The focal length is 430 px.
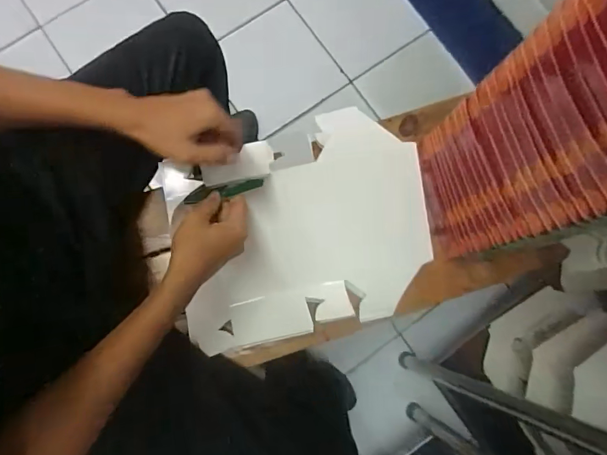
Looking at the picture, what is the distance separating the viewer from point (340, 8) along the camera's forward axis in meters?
1.261

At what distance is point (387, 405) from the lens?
110.5 centimetres

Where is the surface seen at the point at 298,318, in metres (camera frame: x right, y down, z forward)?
(-0.007, 0.127, 0.591)

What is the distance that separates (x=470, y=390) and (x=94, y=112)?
719 mm

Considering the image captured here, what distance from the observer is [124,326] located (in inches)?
16.43

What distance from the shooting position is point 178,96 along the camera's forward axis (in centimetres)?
46.1

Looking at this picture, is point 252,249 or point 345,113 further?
point 252,249

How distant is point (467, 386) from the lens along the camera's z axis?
0.769 metres

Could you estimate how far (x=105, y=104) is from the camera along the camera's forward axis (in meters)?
0.420

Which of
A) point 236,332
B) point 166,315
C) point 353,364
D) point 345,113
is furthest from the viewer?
point 353,364

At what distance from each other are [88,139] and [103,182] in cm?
6.6

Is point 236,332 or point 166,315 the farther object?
point 236,332

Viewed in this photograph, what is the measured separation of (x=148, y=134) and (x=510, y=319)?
36.02 inches

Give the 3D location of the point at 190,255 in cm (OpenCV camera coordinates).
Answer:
(-12.6, 3.1, 46.6)

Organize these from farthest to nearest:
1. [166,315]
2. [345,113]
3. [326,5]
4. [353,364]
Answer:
[326,5] > [353,364] > [345,113] > [166,315]

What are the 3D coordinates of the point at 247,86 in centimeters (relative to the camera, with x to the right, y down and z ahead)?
(-15.8, -39.2, 117.5)

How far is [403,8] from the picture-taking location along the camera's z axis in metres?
1.247

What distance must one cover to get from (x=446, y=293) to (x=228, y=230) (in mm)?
351

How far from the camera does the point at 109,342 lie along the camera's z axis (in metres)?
0.406

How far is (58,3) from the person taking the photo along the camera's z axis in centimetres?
119.6

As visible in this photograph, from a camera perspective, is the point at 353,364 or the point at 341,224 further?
the point at 353,364

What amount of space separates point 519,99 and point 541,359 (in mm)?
644

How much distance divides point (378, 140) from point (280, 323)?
276mm
